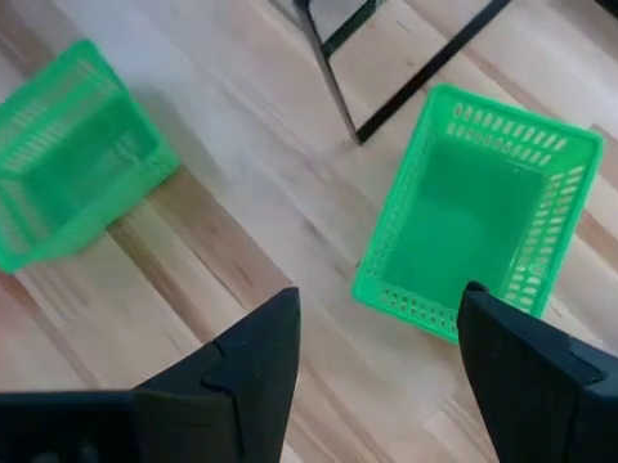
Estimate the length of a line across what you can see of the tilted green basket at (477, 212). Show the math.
Real span ≈ 15.4 cm
Opposite edges: (434, 335), (519, 108)
Span in pixels = √((519 - 434)² + (335 - 108)²) = 242 px
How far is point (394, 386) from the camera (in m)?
0.315
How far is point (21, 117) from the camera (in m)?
0.330
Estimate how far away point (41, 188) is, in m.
0.369
